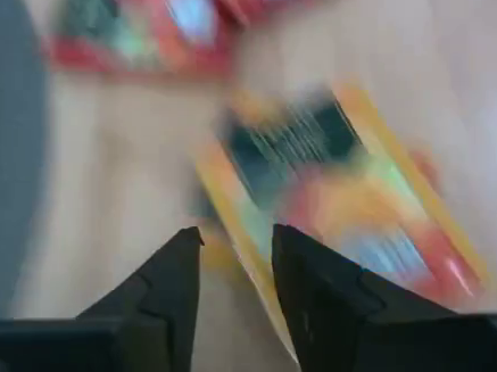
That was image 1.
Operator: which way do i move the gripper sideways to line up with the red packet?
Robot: left
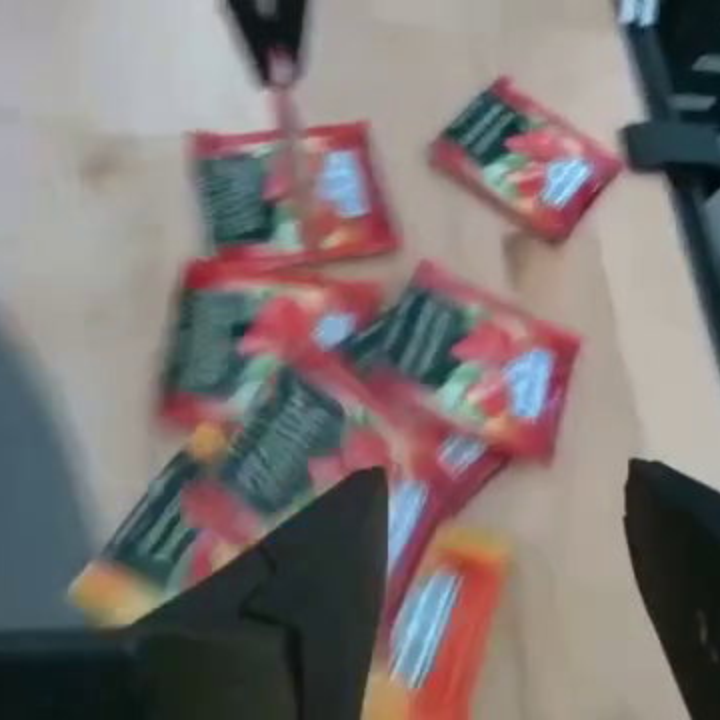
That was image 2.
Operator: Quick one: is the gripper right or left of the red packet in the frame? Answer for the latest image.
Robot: left
